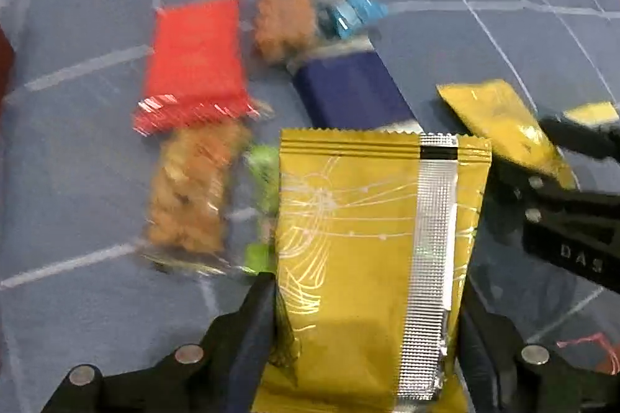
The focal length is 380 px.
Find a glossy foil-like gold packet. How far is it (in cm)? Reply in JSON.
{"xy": [368, 278], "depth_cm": 10.1}
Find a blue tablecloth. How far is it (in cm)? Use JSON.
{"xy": [77, 134], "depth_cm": 17.8}
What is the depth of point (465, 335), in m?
0.092
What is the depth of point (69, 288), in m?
0.147
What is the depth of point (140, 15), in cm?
22.0
